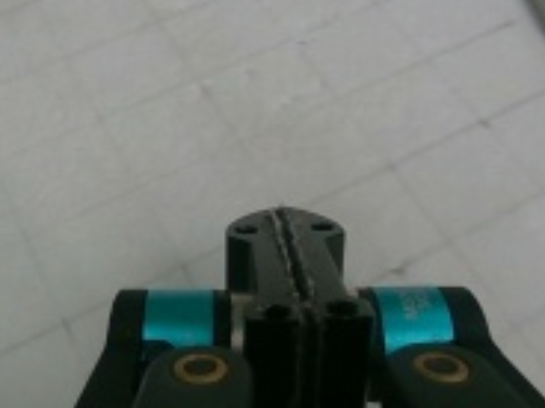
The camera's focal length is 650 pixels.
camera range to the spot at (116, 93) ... 14.0cm
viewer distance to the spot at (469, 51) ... 15.2cm
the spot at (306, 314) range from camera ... 7.3cm
